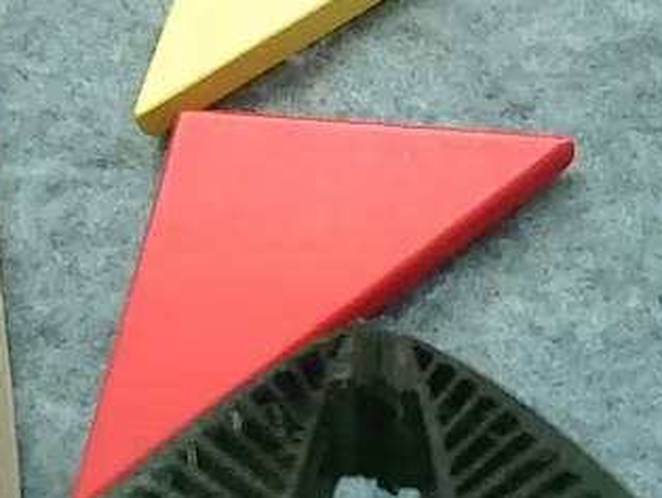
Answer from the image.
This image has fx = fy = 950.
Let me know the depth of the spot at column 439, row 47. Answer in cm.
around 16.8 cm
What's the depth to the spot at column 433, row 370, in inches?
around 4.4 in
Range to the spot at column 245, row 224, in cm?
around 15.2 cm
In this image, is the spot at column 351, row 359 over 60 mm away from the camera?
yes
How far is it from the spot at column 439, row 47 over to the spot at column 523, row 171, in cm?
around 3.4 cm
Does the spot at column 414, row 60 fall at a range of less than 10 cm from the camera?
no
